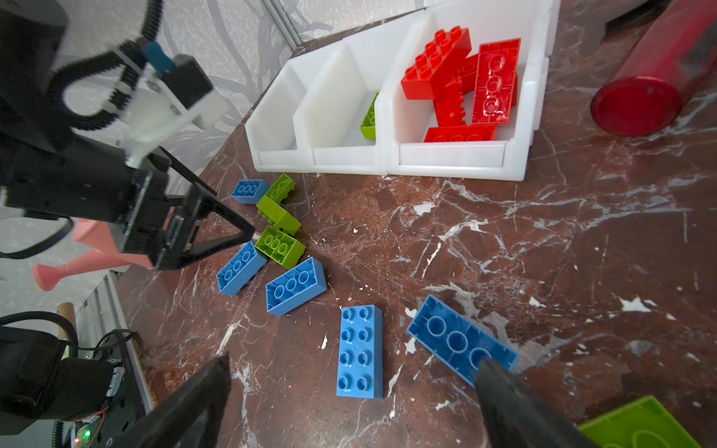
[INFO] viewer distance to the upturned blue lego at (461, 344): 17 cm.
[INFO] fingertips → the studs-up blue lego at (360, 351): 11 cm.
[INFO] the upturned blue lego at (461, 344) L-R distance from jaws: Right: 8 cm.
